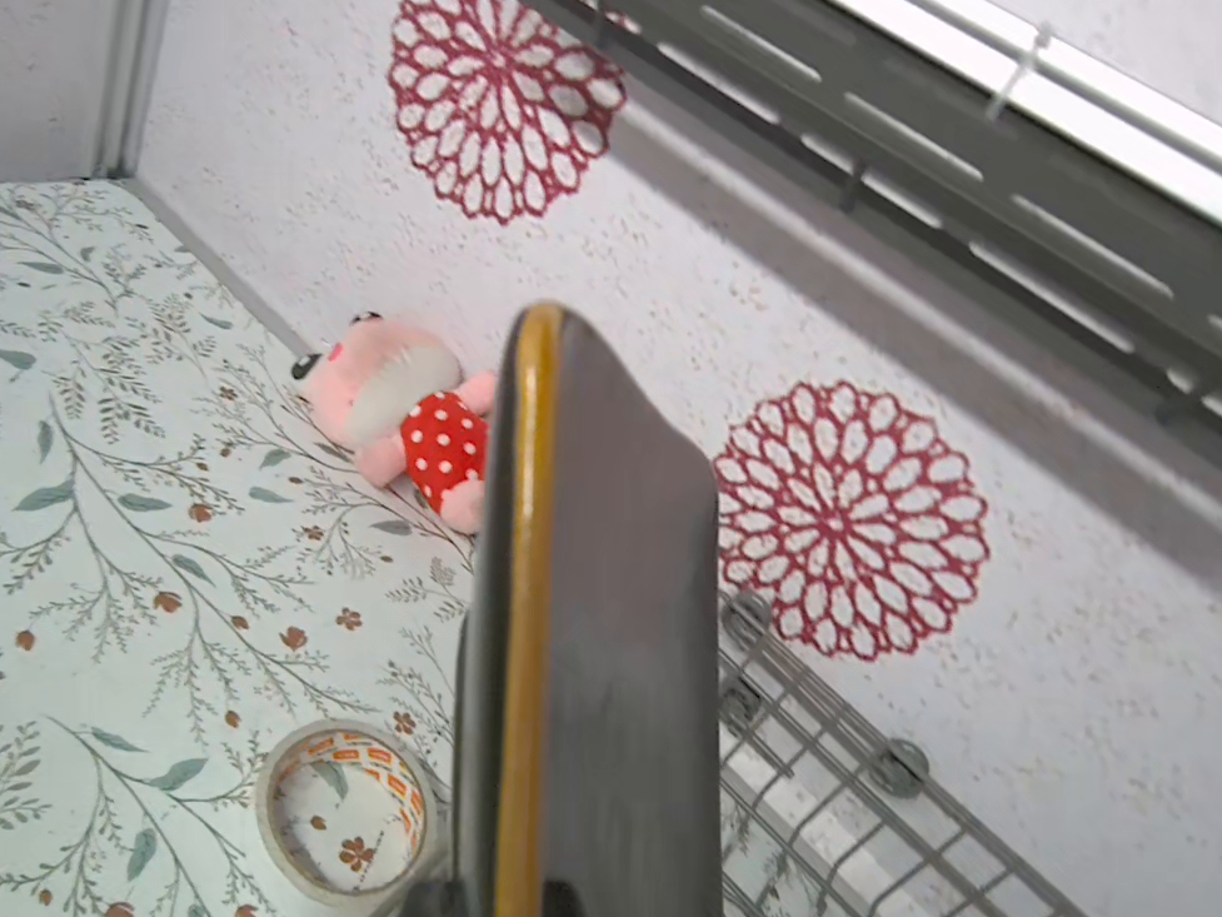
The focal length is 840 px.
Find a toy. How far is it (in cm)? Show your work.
Pixel: (392, 400)
Opposite edges: (368, 479), (444, 345)
Size in the image = √((444 - 368)² + (479 - 345)²) = 154 px
Actual size ≈ 11.3 cm
Depth = focal length × actual size / size in the image = 840 × 11.3 / 154 = 61.6 cm
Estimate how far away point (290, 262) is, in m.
0.770
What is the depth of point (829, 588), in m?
0.548
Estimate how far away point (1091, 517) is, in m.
0.450
